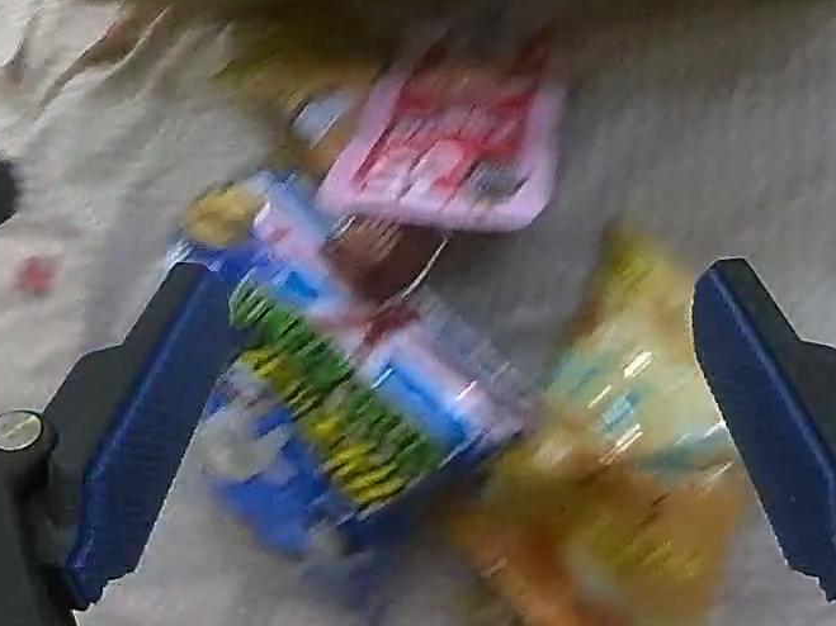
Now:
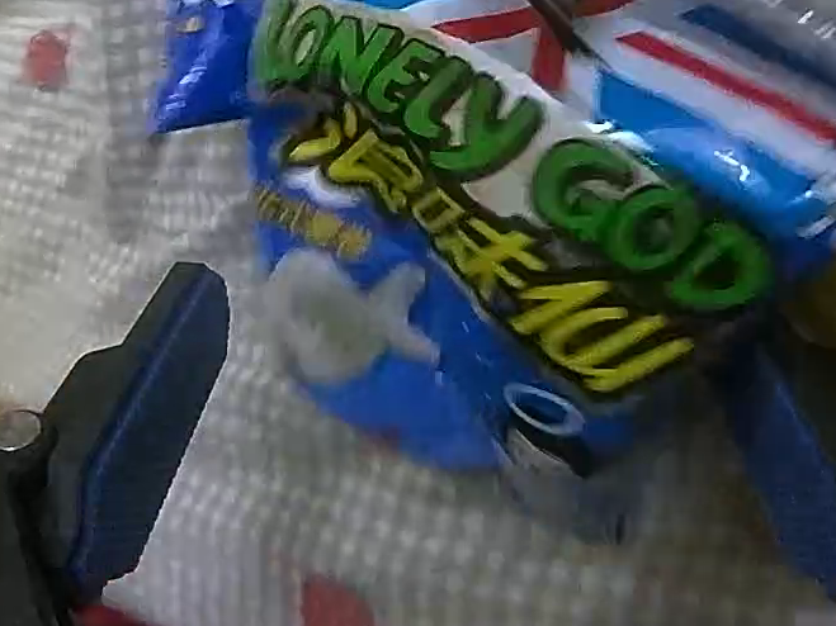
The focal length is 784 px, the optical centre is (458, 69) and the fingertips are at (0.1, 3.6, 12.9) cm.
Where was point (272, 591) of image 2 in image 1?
out of view
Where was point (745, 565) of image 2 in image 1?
out of view
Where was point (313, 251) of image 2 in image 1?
[233, 412]
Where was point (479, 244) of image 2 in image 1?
[316, 422]
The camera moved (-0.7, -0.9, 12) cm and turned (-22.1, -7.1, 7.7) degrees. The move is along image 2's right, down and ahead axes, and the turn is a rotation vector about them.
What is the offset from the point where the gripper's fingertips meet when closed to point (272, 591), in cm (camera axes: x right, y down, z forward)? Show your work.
Match in image 1: out of view, so can't triangulate
Depth ≈ 17.5 cm
Right of the camera ≈ -5.1 cm
Down from the camera ≈ 14.3 cm
Offset = (right, down, depth) - fingertips = (-5.1, 14.3, 17.5) - (0.1, 3.6, 12.9) = (-5.2, 10.7, 4.6) cm
If I closed now, would that point be between the fingertips? no
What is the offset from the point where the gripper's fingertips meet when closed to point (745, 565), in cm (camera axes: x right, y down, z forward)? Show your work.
Match in image 1: out of view, so can't triangulate
Depth ≈ 11.8 cm
Right of the camera ≈ 5.4 cm
Down from the camera ≈ 9.3 cm
Offset = (right, down, depth) - fingertips = (5.4, 9.3, 11.8) - (0.1, 3.6, 12.9) = (5.3, 5.7, -1.1) cm
If I closed now, would that point be between the fingertips? no
